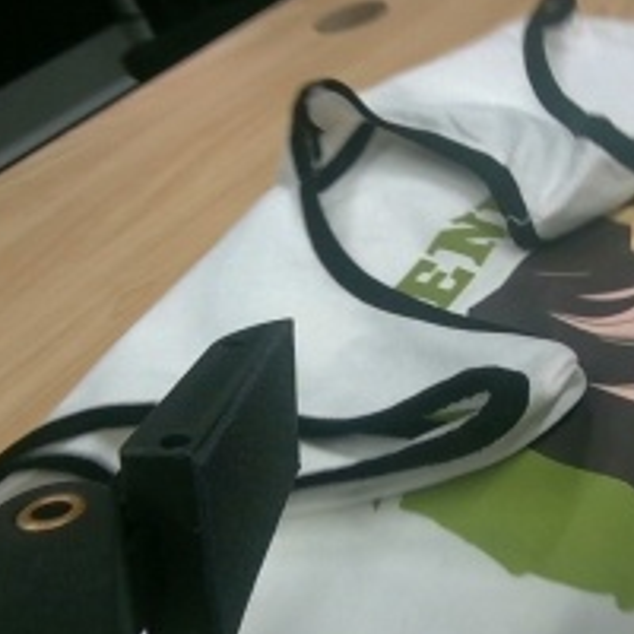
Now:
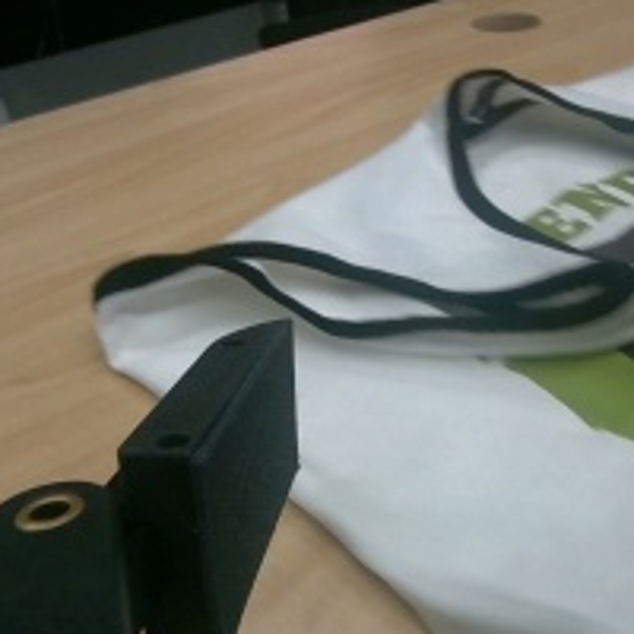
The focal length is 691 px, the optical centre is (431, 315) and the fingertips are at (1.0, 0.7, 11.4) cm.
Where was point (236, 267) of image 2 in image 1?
[57, 463]
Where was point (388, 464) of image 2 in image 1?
out of view
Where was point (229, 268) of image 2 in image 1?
[49, 466]
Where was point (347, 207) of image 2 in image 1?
[195, 320]
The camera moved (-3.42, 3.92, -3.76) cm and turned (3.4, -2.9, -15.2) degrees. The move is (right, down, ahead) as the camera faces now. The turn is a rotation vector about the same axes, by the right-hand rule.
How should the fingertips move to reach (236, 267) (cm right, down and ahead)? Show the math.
Match in image 1: (57, 463)
Lens distortion: small
With the camera's turn undone = (57, 463) rotated by (-3.4, 2.9, 15.2) degrees = (67, 404)
Disparity in x = 67 - 236 = -169 px
Pixels from centre = 67 - 431 = -364 px
Depth = (focal length * move right - pixels from centre * move ahead) / disparity = (691 * (-3.42) - (-364) * (-3.76)) / (-169) = (-2363.22 - 1368.64) / (-169) = -3731.86 / (-169) = 22.1 cm
Right of the camera = (x - centre x) * depth / focal length = (236 - 431) * 22.1 / 691 = -6.2 cm
Down from the camera = (y - centre y) * depth / focal length = (267 - 315) * 22.1 / 691 = -1.5 cm
Offset = (right, down, depth) - fingertips = (-6.2, -1.5, 22.1) - (1.0, 0.7, 11.4) = (-7.2, -2.2, 10.7) cm
Between the fingers? no
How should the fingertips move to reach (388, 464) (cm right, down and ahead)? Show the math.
Match in image 1: out of view, so can't triangulate
Depth by eye ~ 17.7 cm
Right of the camera = (x - centre x) * depth / focal length = (388 - 431) * 17.7 / 691 = -1.1 cm
Down from the camera = (y - centre y) * depth / focal length = (464 - 315) * 17.7 / 691 = 3.8 cm
Offset = (right, down, depth) - fingertips = (-1.1, 3.8, 17.7) - (1.0, 0.7, 11.4) = (-2.1, 3.1, 6.3) cm
Between the fingers? no
